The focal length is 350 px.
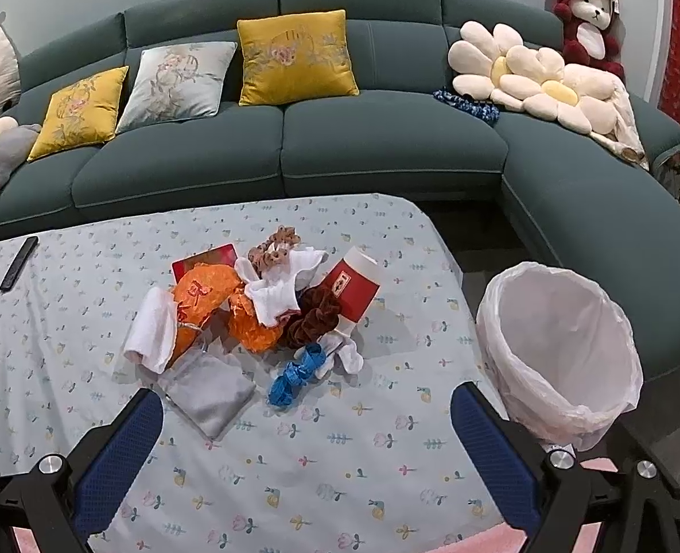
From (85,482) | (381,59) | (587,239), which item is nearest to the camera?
(85,482)

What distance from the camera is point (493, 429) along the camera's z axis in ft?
0.28

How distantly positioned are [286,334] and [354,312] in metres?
0.08

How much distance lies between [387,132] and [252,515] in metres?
0.98

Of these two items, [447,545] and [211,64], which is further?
[211,64]

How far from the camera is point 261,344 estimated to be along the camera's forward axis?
385 mm

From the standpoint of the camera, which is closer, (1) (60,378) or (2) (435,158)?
(1) (60,378)

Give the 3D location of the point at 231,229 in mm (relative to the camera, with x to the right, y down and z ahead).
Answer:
(-179, -79, 564)

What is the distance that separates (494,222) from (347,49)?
2.882 ft

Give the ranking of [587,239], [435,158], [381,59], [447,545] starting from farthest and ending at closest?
1. [381,59]
2. [435,158]
3. [587,239]
4. [447,545]

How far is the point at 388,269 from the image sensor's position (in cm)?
49.6

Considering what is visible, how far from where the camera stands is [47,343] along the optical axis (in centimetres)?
38.2

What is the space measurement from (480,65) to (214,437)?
156.1cm

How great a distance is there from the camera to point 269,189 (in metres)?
0.98

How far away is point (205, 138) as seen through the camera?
3.160 feet

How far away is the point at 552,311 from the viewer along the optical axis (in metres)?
0.50

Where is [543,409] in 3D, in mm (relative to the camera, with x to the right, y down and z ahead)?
(222, 139, 315)

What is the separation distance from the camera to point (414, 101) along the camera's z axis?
3.679 ft

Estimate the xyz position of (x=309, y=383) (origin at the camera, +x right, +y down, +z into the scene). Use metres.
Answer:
(-0.032, 0.116, 0.370)

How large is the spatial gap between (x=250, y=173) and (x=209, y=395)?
73.9 cm

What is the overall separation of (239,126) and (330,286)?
83.0 cm

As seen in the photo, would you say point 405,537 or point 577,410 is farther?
point 577,410

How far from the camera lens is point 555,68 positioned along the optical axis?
1.14m
